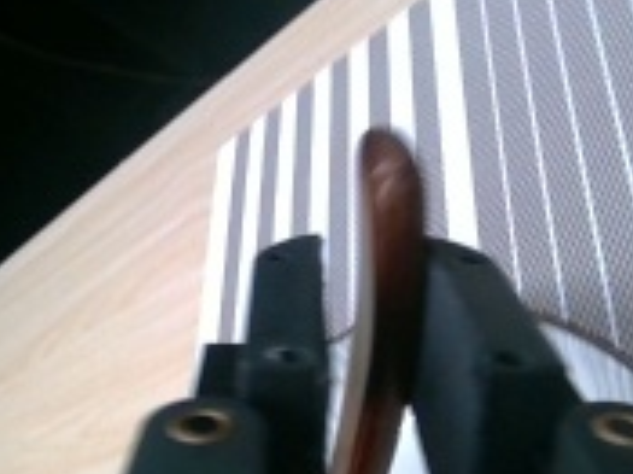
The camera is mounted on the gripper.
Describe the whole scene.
Black gripper fingers are at the bottom of the view, with a long, glossy brown object with a rounded end between them. Beneath is a grey and white striped mat on a pale tabletop, with part of a round, pale dish with a dark rim at the lower right. The area past the table's edge at the upper left is very dark.
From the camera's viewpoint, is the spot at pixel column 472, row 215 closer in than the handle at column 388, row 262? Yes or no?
no
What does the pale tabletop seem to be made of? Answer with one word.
Wood
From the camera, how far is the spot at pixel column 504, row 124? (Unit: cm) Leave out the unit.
25.9
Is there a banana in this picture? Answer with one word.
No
